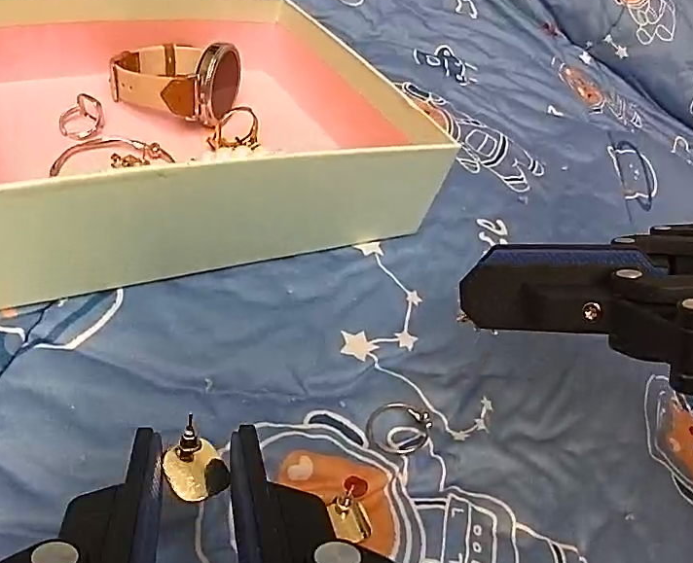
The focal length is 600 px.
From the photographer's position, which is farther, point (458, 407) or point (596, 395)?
point (596, 395)

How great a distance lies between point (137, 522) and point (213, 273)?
13.0cm

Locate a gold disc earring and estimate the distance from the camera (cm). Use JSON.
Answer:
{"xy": [190, 474], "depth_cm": 11.7}

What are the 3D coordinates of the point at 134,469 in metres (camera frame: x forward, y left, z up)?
(0.099, 0.037, -0.034)

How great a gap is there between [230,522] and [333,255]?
0.396 feet

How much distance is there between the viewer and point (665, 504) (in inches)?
8.26

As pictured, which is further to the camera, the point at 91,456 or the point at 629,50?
the point at 629,50

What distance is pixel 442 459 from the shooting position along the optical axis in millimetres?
187

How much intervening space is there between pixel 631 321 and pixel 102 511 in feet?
0.397

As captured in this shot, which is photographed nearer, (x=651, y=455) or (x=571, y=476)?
(x=571, y=476)

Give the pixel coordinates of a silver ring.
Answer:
(398, 426)

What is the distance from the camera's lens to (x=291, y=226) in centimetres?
21.4

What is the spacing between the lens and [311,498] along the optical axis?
9.6 cm

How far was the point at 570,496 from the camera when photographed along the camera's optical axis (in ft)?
0.637

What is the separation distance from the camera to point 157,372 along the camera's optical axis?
0.170 m

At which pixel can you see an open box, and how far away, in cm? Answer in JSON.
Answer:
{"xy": [182, 239], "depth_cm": 18.7}

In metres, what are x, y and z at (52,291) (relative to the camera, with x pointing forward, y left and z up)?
(0.169, 0.090, -0.003)

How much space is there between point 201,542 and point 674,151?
1.961ft

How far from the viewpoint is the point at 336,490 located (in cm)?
16.4

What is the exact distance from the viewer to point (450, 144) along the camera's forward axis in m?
0.237
